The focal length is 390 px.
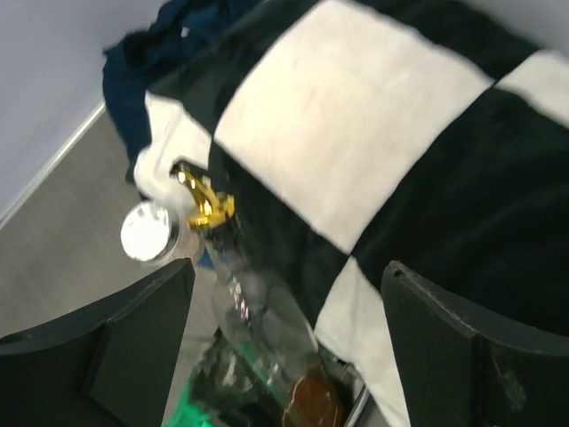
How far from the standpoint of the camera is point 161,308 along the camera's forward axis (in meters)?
0.114

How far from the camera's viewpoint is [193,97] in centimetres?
34.7

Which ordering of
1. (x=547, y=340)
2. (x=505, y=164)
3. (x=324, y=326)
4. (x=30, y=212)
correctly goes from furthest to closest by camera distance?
1. (x=30, y=212)
2. (x=324, y=326)
3. (x=505, y=164)
4. (x=547, y=340)

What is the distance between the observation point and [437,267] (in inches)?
8.50

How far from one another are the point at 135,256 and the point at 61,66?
46.4 centimetres

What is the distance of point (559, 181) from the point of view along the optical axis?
205 millimetres

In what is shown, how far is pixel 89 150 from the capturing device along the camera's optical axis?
62.1 centimetres

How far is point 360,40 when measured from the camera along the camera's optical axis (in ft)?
0.891

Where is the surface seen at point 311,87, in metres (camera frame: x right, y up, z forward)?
(0.019, 0.088, 0.271)

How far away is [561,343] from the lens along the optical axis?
0.064 meters

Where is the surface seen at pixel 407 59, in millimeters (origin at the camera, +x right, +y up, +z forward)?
(82, 103, 255)

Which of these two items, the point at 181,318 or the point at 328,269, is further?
the point at 328,269

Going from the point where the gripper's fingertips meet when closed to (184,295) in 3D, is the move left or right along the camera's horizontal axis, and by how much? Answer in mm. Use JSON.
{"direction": "left", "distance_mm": 36}

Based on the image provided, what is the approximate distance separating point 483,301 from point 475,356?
152 mm

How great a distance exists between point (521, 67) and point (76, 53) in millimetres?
659

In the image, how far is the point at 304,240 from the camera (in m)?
0.271

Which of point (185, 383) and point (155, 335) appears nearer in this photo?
point (155, 335)

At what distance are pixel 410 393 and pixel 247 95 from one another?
0.243 metres

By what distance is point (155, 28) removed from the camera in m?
0.571

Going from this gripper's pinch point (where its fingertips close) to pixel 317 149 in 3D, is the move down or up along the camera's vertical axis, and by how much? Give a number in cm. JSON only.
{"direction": "up", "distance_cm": 6.2}

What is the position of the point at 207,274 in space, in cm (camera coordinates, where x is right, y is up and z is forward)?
(-9.7, -7.7, 48.8)

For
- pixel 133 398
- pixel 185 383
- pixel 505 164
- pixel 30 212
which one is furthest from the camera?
pixel 30 212

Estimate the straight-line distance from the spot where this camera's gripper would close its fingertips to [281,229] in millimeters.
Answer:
136

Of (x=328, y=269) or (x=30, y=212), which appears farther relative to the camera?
(x=30, y=212)

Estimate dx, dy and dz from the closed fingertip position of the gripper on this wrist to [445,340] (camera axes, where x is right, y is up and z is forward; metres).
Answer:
(0.037, -0.009, -0.063)

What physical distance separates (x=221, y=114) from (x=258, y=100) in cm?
3.8

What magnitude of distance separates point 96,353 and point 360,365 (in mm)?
238
